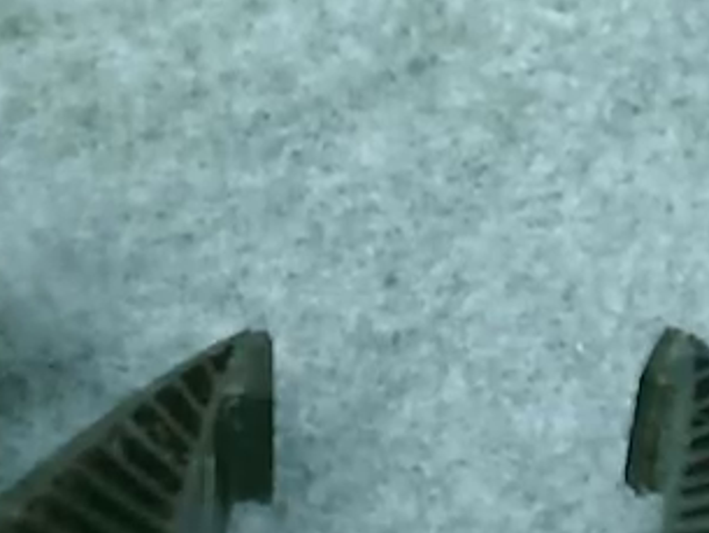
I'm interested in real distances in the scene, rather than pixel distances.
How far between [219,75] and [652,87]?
57mm

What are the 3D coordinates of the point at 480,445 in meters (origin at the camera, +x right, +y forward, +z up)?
(0.016, 0.136, -0.022)

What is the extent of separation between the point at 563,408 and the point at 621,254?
0.021 meters

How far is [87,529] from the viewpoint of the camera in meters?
0.092

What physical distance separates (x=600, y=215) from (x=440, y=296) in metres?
0.024

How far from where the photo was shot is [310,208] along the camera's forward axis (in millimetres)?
132

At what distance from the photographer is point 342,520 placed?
0.439ft

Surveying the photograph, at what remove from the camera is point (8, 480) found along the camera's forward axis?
0.128 m

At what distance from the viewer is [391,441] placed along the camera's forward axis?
5.29 inches

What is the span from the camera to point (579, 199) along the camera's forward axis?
0.136 m

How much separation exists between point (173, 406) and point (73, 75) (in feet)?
0.148

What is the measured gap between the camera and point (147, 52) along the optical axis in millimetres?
129

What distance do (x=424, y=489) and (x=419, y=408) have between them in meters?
0.010

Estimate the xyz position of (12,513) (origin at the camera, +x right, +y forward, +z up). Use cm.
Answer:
(-2.8, 9.0, -2.0)

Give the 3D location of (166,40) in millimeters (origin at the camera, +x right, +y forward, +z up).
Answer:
(-24, 129, 28)

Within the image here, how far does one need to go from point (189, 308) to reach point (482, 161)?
41mm

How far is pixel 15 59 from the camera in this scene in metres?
0.127

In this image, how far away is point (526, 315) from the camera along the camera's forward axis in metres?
0.136
